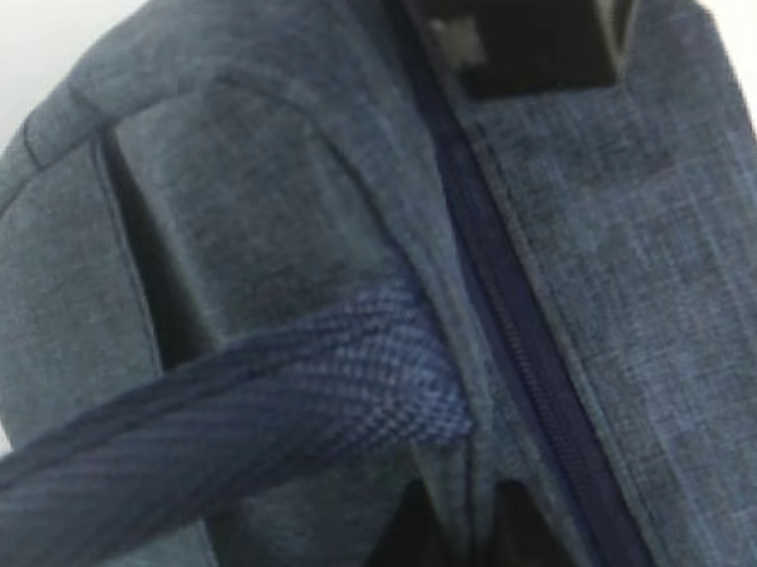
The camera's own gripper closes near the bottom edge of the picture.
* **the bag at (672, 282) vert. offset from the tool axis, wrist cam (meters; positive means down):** -0.035
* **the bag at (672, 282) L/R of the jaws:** right
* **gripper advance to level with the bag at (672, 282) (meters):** 0.014
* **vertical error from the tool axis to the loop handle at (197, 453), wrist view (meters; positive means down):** -0.023
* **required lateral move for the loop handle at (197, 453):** left
